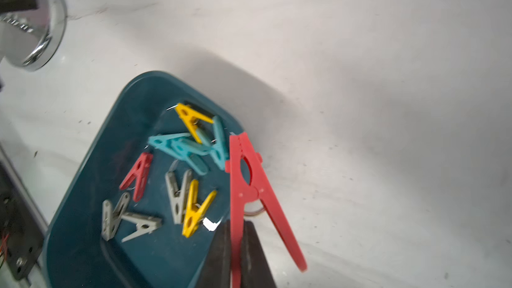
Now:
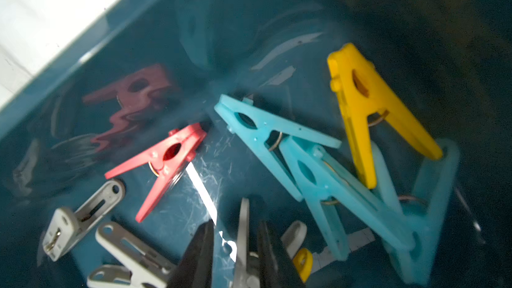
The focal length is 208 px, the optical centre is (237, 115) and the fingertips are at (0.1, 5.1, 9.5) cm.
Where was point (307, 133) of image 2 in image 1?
[177, 135]
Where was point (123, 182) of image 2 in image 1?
[129, 191]
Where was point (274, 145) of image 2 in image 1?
[169, 145]
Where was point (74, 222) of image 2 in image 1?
[112, 215]
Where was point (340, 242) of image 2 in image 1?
[197, 167]
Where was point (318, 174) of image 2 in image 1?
[182, 147]
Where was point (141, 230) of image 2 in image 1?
[139, 208]
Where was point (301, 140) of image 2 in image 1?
[175, 138]
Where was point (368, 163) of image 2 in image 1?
[196, 135]
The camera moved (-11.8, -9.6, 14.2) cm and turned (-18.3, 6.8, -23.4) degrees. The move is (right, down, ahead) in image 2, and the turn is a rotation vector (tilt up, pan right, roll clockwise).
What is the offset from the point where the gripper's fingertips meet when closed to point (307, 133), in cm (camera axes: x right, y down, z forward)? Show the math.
Same point in image 1: (177, 135)
Lens distortion: small
Without the rotation = (177, 135) rotated by (18.3, -6.8, 23.4) degrees = (157, 35)
Parallax in x = 157 - 307 = -150 px
Pixels from centre = 157 - 237 = -80 px
Depth = (focal length * move right - pixels from centre * move ahead) / parallax = (208 * (-11.8) - (-80) * 14.2) / (-150) = (-2454.4 - (-1136)) / (-150) = -1318.4 / (-150) = 8.8 cm
Right of the camera = (x - centre x) * depth / focal length = (307 - 237) * 8.8 / 208 = 3.0 cm
Down from the camera = (y - centre y) * depth / focal length = (133 - 115) * 8.8 / 208 = 0.8 cm
Offset = (right, down, depth) - fingertips = (3.0, 0.8, 8.8) - (0.1, 5.1, 9.5) = (2.9, -4.3, -0.7) cm
Between the fingers? no
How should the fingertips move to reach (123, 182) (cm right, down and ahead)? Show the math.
Same point in image 1: (129, 191)
Lens distortion: small
Without the rotation = (129, 191) rotated by (18.3, -6.8, 23.4) degrees = (91, 71)
Parallax in y = 71 - 182 = -111 px
Pixels from centre = 71 - 115 = -44 px
Depth = (focal length * move down - pixels from centre * move ahead) / parallax = (208 * (-9.6) - (-44) * 14.2) / (-111) = (-1996.8 - (-624.8)) / (-111) = -1372 / (-111) = 12.4 cm
Right of the camera: about -6.8 cm
Down from the camera: about 3.7 cm
Offset = (right, down, depth) - fingertips = (-6.8, 3.7, 12.4) - (0.1, 5.1, 9.5) = (-6.9, -1.4, 2.9) cm
Between the fingers? no
